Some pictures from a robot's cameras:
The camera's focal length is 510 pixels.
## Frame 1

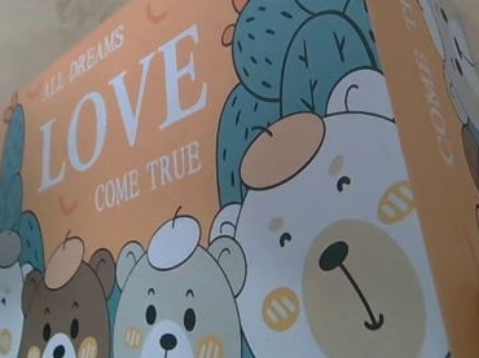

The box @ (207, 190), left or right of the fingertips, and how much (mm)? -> 6 millimeters to the left to line up with the box @ (207, 190).
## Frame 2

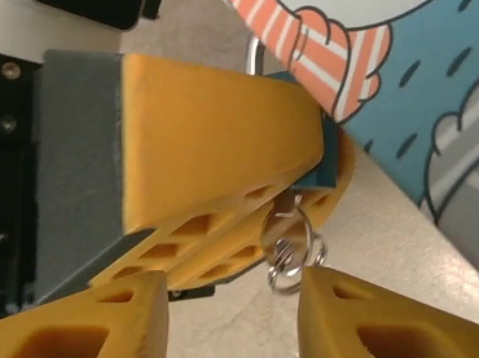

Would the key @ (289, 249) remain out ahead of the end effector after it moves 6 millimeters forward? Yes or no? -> yes
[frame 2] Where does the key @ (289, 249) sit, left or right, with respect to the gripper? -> Right, that's it.
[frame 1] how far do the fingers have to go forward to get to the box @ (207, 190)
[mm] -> 27 millimeters along the approach axis.
